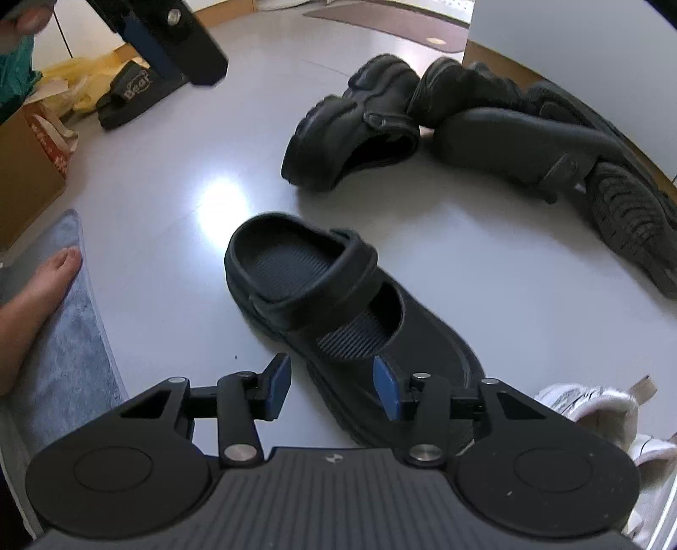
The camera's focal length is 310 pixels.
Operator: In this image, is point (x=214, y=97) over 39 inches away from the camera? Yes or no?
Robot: no
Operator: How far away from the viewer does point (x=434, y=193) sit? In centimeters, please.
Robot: 35.8 centimeters
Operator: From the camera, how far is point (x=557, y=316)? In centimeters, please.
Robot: 28.4 centimeters
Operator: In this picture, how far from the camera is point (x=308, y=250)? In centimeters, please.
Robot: 26.5 centimeters
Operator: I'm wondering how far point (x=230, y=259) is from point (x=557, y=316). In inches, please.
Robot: 13.4 inches
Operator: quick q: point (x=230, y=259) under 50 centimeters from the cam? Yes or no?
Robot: yes
